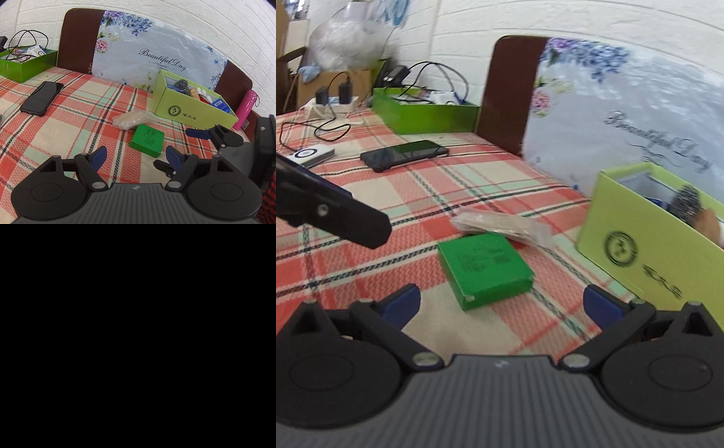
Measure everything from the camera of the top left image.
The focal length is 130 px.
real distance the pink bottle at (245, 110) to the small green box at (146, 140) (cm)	50.4
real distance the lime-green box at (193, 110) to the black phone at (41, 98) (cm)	40.1
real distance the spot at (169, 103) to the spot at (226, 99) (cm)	35.3
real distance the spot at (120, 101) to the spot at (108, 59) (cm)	18.6
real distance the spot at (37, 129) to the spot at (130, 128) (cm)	19.5
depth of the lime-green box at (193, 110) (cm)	33.1
